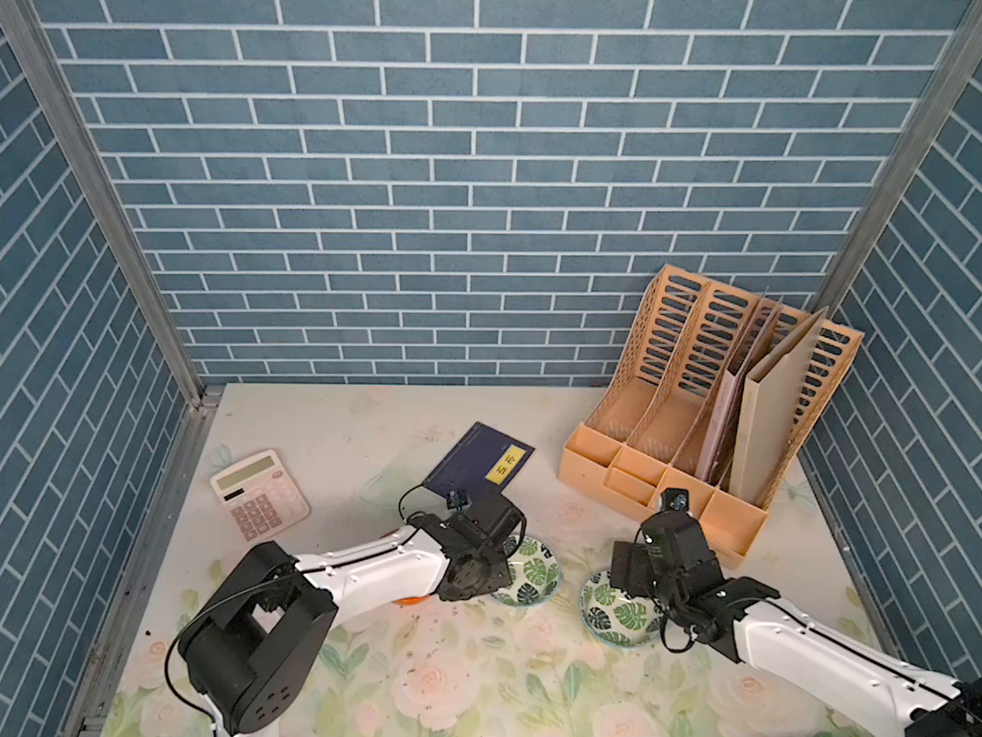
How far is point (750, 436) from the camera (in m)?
0.886
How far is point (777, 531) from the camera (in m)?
1.040
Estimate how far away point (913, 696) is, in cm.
46.9
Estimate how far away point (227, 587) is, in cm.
50.7
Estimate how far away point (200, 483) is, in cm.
108.7
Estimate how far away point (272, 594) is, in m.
0.527
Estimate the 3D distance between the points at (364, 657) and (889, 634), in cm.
81.9
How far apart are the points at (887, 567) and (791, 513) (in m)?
0.157
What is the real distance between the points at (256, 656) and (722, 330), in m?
0.931
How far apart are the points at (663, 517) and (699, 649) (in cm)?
29.4
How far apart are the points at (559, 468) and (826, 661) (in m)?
0.583
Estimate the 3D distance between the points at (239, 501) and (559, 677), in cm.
59.1
